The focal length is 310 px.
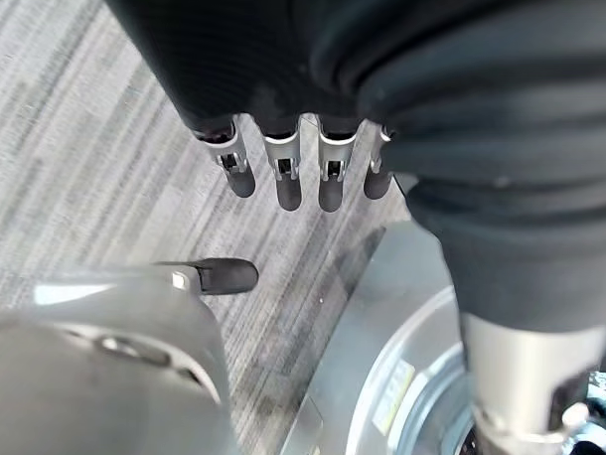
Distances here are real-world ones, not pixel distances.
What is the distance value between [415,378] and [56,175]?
1.983 feet

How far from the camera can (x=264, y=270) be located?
1.821 ft

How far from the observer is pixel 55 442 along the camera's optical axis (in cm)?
7.5

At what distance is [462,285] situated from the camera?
2.53 inches

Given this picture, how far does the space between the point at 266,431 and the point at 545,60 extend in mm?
632

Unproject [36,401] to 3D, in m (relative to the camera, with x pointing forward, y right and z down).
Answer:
(0.081, -0.070, 0.046)

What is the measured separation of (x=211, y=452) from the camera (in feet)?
0.369

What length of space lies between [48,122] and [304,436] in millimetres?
649

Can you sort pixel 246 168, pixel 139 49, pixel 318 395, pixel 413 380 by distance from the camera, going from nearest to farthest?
pixel 139 49, pixel 246 168, pixel 413 380, pixel 318 395

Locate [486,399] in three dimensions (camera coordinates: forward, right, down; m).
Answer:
(0.067, 0.041, 0.039)

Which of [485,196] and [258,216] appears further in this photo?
[258,216]

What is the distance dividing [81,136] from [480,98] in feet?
2.067

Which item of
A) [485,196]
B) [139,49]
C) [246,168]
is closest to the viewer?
[485,196]

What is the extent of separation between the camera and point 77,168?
0.525 metres

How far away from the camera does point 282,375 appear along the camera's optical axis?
0.546 meters

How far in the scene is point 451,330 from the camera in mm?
329

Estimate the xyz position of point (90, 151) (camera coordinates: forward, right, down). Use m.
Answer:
(0.531, -0.343, -0.122)

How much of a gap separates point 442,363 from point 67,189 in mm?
599

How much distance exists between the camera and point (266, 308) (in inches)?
21.66

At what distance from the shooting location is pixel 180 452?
98 millimetres

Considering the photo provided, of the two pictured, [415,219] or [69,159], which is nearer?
[415,219]

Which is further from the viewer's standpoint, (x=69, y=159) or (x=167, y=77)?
(x=69, y=159)

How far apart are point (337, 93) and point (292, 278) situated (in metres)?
0.504
